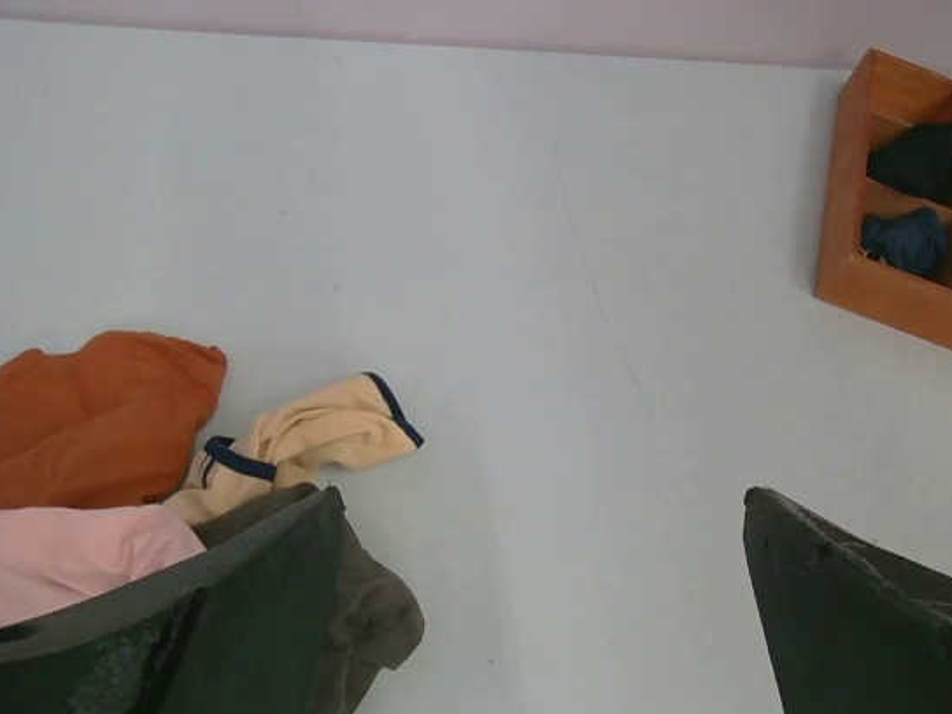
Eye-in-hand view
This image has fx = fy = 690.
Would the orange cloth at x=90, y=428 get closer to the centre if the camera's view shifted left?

yes

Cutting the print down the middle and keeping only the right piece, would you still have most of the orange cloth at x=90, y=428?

no

